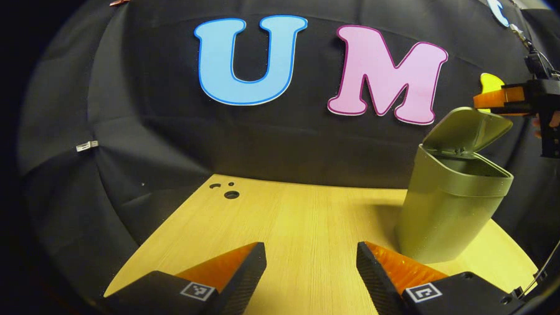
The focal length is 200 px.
Which one is more in the foreground, point (265, 150) or point (202, 70)? point (202, 70)
What's the camera's distance to the wooden desktop @ (295, 251) (cm)? Round it. Leave out the unit. 43
Does the olive-green garbage bin @ (446, 211) or point (436, 92) sit farther from the camera? point (436, 92)
Give me the range from the camera to point (425, 244). Use cm. Round it. Leave out the unit. 31
checking depth order, point (351, 61) or point (440, 206) nearer the camera? point (440, 206)
distance from camera to point (197, 73) (cm)? Round it. Leave out the unit. 52
